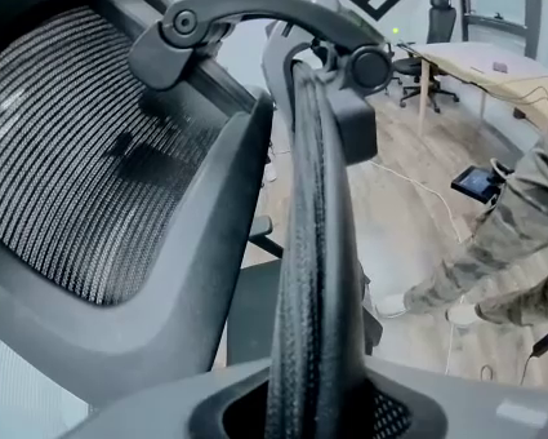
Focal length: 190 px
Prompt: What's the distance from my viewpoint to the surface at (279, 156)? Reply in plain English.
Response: From where the picture was taken, the surface at (279, 156) is about 229.2cm away.

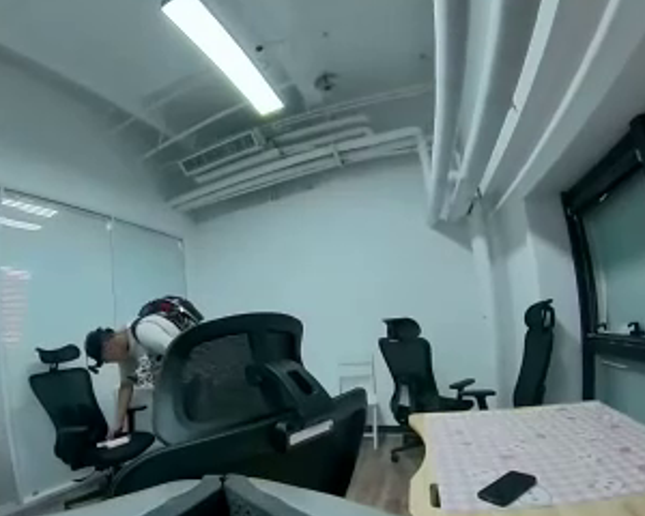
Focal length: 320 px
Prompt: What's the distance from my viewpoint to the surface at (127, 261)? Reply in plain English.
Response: From where the picture was taken, the surface at (127, 261) is about 291.6cm away.

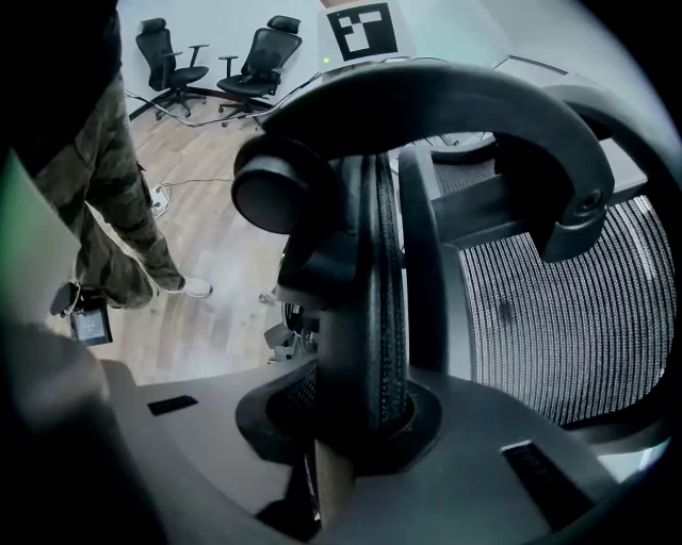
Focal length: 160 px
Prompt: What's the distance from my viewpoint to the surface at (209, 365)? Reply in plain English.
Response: From where the picture was taken, the surface at (209, 365) is about 68.6cm away.

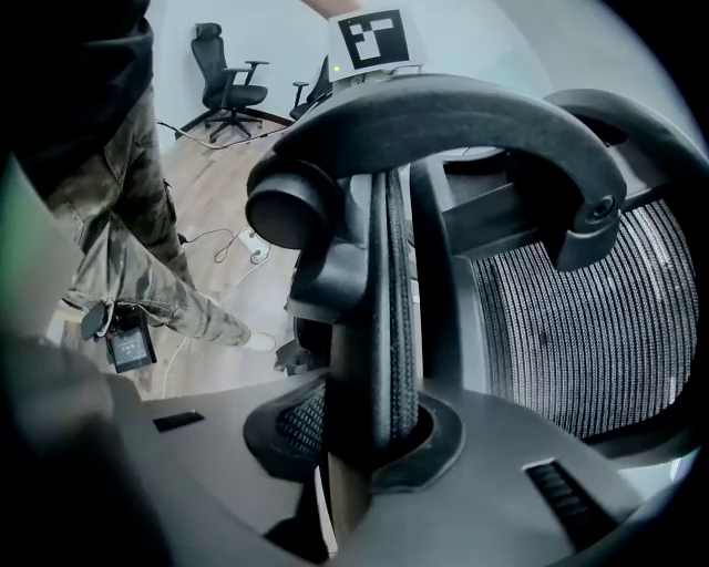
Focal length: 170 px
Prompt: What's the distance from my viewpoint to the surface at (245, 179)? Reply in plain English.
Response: From where the picture was taken, the surface at (245, 179) is about 115.1cm away.

